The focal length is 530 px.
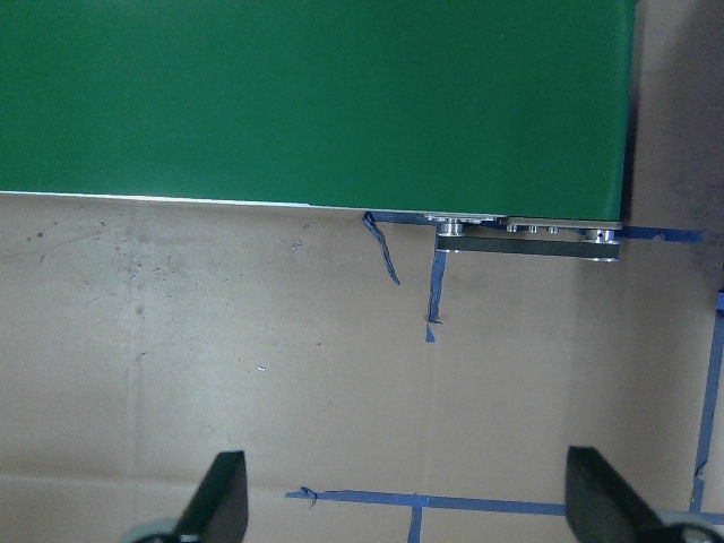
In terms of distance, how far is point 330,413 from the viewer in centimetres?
44.1

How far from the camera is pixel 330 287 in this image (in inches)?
17.01

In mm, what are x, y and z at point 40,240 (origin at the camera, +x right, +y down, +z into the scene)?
(-266, -27, 430)

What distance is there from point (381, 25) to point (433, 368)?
263mm

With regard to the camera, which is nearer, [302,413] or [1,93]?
[1,93]

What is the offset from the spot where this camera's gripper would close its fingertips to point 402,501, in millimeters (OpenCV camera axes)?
(21, 136, 286)

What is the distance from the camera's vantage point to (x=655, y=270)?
428 millimetres

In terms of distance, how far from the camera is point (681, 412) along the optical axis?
43.8cm

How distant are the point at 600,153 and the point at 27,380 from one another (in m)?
0.482

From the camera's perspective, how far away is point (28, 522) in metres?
0.449

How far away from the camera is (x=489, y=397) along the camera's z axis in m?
0.439

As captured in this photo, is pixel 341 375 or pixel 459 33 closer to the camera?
pixel 459 33

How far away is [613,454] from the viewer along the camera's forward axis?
44.2 cm

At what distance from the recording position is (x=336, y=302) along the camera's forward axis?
43.3 cm

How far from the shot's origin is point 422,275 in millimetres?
430

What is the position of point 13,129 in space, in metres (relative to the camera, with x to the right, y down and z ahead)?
(-0.243, -0.100, 0.361)

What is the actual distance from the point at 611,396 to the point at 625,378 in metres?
0.019

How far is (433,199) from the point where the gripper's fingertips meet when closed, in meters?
0.227

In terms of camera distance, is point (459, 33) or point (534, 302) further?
point (534, 302)

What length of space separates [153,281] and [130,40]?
183 mm

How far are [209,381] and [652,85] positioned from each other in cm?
43.1

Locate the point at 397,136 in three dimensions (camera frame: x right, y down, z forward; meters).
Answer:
(0.023, -0.093, 0.355)

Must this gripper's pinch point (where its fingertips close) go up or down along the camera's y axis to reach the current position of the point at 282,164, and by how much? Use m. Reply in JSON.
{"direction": "up", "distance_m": 0.132}

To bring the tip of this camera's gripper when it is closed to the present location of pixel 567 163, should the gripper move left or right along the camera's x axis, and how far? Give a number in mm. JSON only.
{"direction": "right", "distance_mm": 126}

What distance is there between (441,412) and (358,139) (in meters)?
0.234
